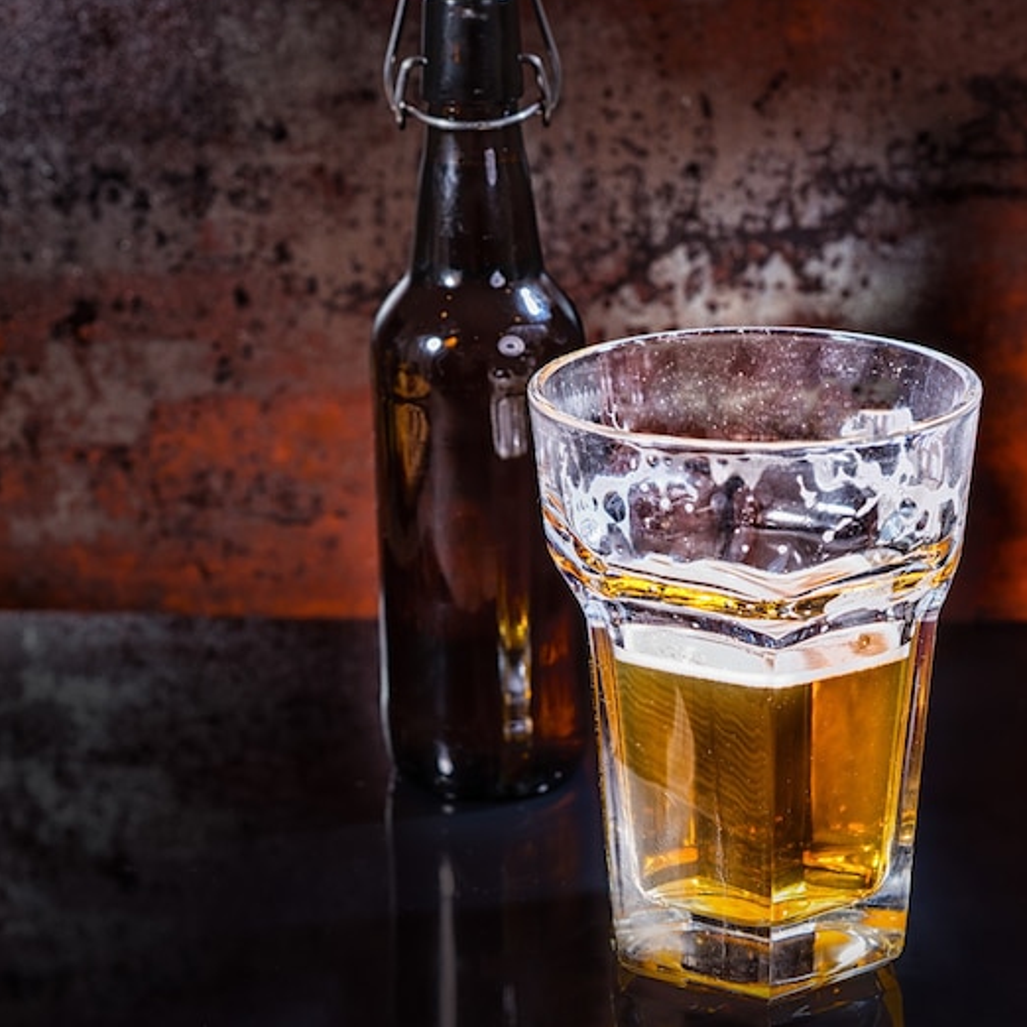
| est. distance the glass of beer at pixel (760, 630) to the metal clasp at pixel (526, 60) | 7 inches. |
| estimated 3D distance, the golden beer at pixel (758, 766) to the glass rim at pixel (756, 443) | 3 inches. |
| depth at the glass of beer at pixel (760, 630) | 28 inches. |
